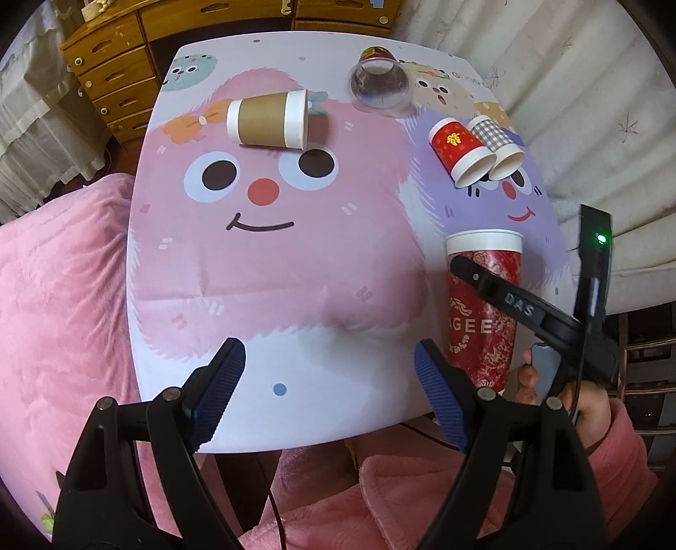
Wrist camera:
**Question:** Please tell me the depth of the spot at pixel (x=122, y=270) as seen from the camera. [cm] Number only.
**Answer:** 38

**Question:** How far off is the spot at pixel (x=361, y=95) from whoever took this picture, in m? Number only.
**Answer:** 0.34

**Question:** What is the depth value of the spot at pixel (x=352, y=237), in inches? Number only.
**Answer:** 11

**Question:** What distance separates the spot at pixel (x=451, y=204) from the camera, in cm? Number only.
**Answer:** 33

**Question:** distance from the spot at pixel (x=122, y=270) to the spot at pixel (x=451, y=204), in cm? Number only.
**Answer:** 58

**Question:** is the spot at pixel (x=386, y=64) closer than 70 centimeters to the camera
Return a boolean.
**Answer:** True

